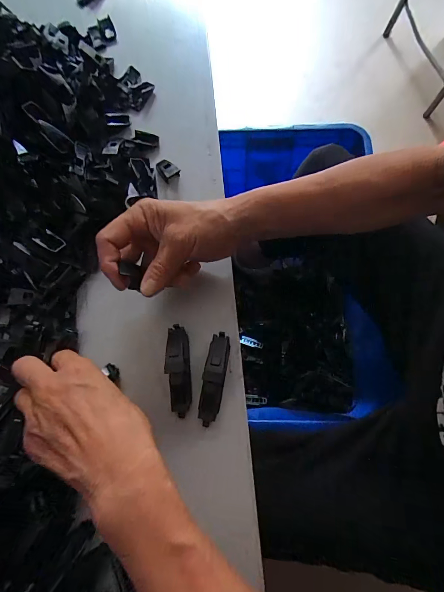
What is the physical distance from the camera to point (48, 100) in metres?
0.36

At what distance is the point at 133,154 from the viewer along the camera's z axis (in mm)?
380

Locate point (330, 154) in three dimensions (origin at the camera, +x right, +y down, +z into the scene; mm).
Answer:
(155, -203, 453)

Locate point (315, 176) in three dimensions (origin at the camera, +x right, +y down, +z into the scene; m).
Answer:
(0.088, -0.114, 0.300)

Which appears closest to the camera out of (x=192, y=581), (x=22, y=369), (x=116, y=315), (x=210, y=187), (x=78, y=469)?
(x=192, y=581)

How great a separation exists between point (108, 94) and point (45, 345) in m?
0.31

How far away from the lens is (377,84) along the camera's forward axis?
1.21 m

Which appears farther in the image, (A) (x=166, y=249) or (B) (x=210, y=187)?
(B) (x=210, y=187)

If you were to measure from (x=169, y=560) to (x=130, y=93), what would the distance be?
46.7 centimetres

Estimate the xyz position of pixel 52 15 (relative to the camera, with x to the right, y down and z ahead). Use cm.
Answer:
(-24.6, -41.0, 47.0)

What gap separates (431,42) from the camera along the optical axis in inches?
57.83

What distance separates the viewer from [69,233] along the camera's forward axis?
34.1 cm

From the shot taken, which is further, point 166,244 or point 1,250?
point 1,250

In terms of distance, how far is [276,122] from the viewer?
6.210 feet

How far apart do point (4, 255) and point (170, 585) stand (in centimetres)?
32.1

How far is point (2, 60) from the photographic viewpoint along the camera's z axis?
35.5 cm

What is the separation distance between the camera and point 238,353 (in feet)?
1.01

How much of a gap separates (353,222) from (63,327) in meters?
0.31

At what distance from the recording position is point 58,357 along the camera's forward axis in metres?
0.27

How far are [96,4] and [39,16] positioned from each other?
84mm

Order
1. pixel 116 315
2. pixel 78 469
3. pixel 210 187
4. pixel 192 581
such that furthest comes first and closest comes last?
pixel 210 187, pixel 116 315, pixel 78 469, pixel 192 581

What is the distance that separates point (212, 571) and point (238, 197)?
26.0 centimetres
